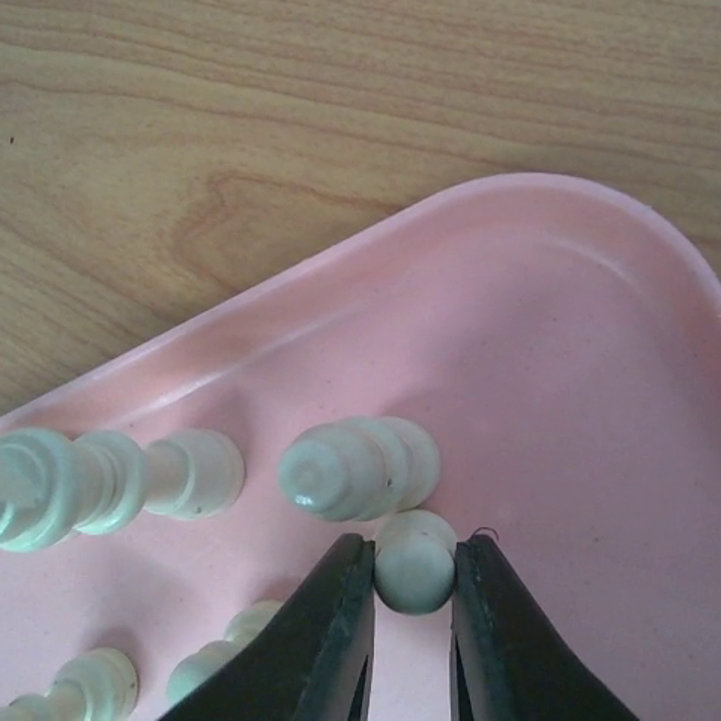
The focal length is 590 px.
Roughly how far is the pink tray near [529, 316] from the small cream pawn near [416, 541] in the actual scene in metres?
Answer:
From the pink tray near [529, 316] to the small cream pawn near [416, 541] it is 0.045 m.
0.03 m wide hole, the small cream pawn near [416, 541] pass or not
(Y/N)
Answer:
Y
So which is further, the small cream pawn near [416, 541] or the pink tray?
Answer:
Between the pink tray and the small cream pawn near [416, 541], the one that lies farther from the camera is the pink tray.
